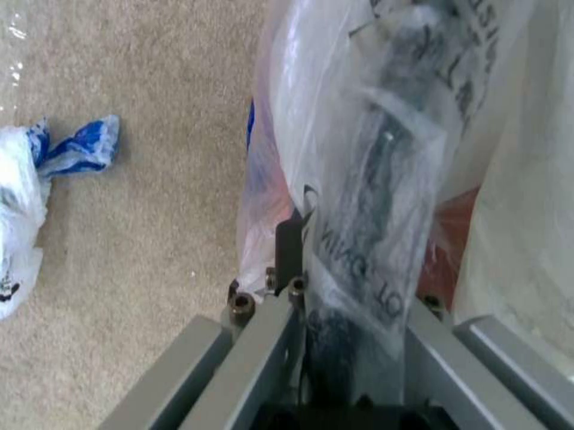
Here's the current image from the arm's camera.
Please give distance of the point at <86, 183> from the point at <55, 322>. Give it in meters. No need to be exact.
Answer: About 0.13 m.
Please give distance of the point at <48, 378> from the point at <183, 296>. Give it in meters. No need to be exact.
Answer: About 0.17 m.
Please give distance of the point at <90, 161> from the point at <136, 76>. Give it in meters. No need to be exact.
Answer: About 0.08 m.
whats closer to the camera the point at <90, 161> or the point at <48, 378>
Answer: The point at <90, 161>.
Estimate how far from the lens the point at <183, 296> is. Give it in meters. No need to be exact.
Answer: About 0.33 m.
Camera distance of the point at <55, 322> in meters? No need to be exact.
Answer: About 0.33 m.
